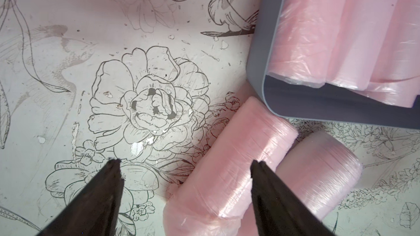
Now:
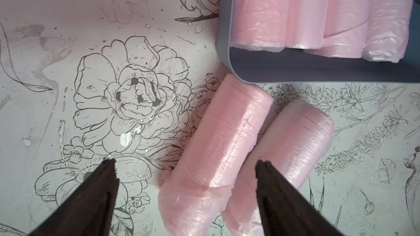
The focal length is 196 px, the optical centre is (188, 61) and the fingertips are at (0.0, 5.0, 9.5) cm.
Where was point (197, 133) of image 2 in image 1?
[210, 153]
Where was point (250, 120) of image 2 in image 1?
[271, 154]
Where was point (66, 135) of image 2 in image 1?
[79, 137]
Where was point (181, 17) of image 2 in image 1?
[207, 31]
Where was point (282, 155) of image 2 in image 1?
[299, 190]
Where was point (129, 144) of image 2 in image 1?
[139, 154]
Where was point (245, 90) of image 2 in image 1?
[270, 121]
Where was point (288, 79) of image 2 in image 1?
[322, 117]
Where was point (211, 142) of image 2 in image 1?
[226, 170]
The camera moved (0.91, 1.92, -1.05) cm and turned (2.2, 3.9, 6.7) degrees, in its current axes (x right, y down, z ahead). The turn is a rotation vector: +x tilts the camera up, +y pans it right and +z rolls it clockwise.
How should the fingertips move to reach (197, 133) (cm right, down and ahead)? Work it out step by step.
Match in image 1: (210, 153)
Lens distortion: small
With the camera's turn undone = (210, 153) rotated by (-2.2, -3.9, -6.7) degrees = (208, 159)
Disparity in y = 159 − 133 = 26 px
Pixels from centre = 159 − 61 = 98 px
Depth = (focal length × move down − pixels from centre × move ahead) ÷ disparity = (196 × 1.92 − 98 × (-1.05)) ÷ 26 = (376.32 − (-102.9)) ÷ 26 = 479.22 ÷ 26 = 18.4 cm
Right of the camera ≈ 0.8 cm
Down from the camera ≈ 6.3 cm
From the fingertips = (right, down, depth) − fingertips = (0.8, 6.3, 18.4) − (0.0, 5.0, 9.5) = (0.8, 1.3, 8.9) cm
Between the fingers? no
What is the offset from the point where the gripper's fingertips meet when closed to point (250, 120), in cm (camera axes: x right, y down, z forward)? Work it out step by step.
Match in image 1: (271, 154)
Lens distortion: small
With the camera's turn undone = (271, 154) rotated by (-2.2, -3.9, -6.7) degrees = (268, 151)
Disparity in y = 151 − 120 = 31 px
Pixels from centre = 151 − 61 = 90 px
Depth = (focal length × move down − pixels from centre × move ahead) ÷ disparity = (196 × 1.92 − 90 × (-1.05)) ÷ 31 = (376.32 − (-94.5)) ÷ 31 = 470.82 ÷ 31 = 15.2 cm
Right of the camera ≈ 4.8 cm
Down from the camera ≈ 4.3 cm
From the fingertips = (right, down, depth) − fingertips = (4.8, 4.3, 15.2) − (0.0, 5.0, 9.5) = (4.8, -0.7, 5.7) cm
Between the fingers? no
